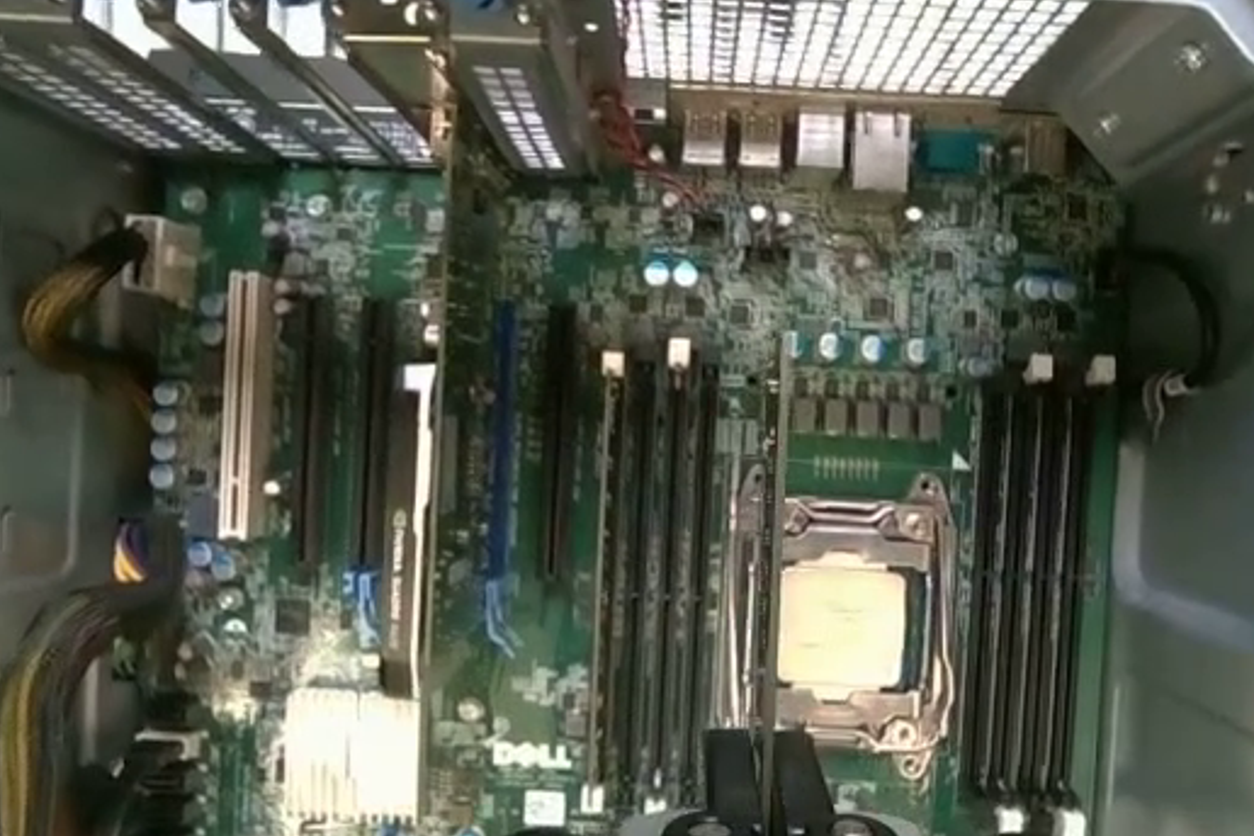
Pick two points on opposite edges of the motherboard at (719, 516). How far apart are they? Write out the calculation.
Actual span ≈ 30.6 cm
Edge pixels: (188, 572), (1111, 475)
Span in pixels = √((1111 - 188)² + (572 - 475)²) = 928 px
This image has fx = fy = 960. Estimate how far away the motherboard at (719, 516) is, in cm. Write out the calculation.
Distance = focal length · actual span / span in pixels = 960 · 30.6 / 928 = 31.7 cm
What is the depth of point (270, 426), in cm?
31.6
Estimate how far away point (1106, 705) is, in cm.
31.8
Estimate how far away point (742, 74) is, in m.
0.270
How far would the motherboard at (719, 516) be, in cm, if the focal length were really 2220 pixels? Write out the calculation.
Distance = focal length · actual span / span in pixels = 2220 · 30.6 / 928 = 73.2 cm
